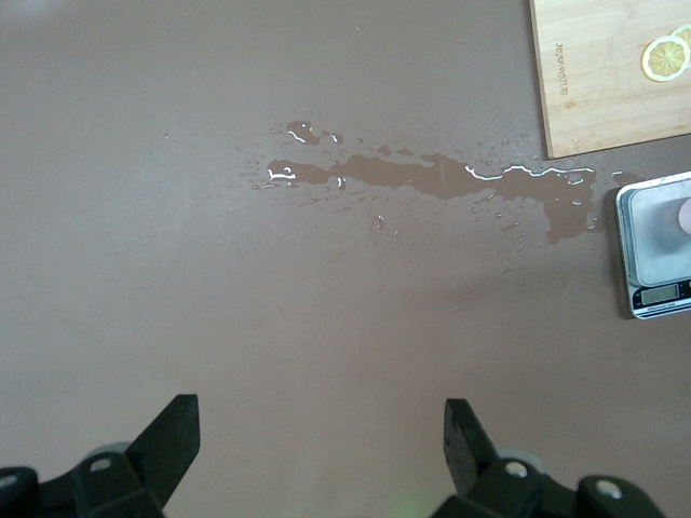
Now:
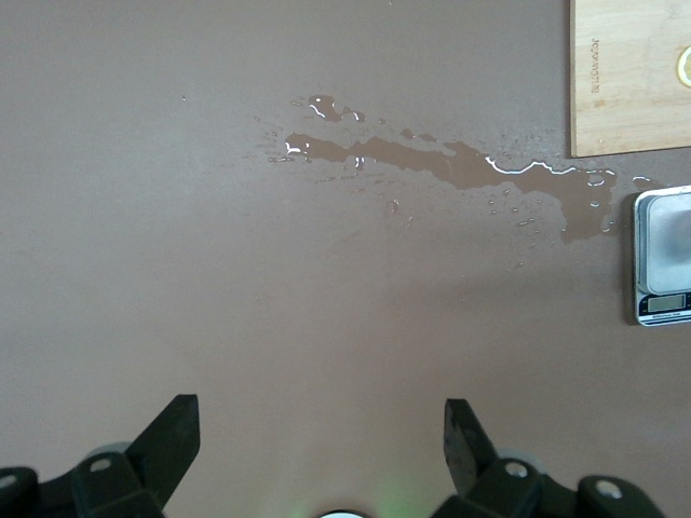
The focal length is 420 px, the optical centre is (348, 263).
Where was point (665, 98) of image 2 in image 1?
[634, 94]
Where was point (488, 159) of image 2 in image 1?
[467, 167]
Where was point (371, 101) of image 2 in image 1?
[348, 123]
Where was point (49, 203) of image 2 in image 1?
[44, 248]
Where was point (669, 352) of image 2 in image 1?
[669, 343]
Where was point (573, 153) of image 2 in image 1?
[550, 155]
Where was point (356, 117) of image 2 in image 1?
[334, 138]
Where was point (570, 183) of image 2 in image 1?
[550, 184]
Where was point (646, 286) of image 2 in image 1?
[637, 279]
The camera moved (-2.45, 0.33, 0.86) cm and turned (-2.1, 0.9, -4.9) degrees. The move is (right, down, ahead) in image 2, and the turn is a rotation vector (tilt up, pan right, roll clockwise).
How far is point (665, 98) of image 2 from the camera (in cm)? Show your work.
In image 1: (634, 94)
Lens distortion: small
Without the rotation = (634, 94) rotated by (2.1, -0.9, 4.9) degrees = (643, 103)
Disparity in x = 643 − 665 = -22 px
Pixels from centre = 643 − 348 = 295 px
Depth = (focal length × move right − pixels from centre × move ahead) / disparity = (420 × (-2.45) − 295 × 0.86) / (-22) = (-1029 − 253.7) / (-22) = -1282.7 / (-22) = 58.3 cm
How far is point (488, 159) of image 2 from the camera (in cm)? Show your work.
In image 1: (467, 167)
Lens distortion: small
Without the rotation = (467, 167) rotated by (2.1, -0.9, 4.9) degrees = (469, 161)
Disparity in x = 469 − 488 = -19 px
Pixels from centre = 469 − 348 = 121 px
Depth = (focal length × move right − pixels from centre × move ahead) / disparity = (420 × (-2.45) − 121 × 0.86) / (-19) = (-1029 − 104.06) / (-19) = -1133.06 / (-19) = 59.6 cm
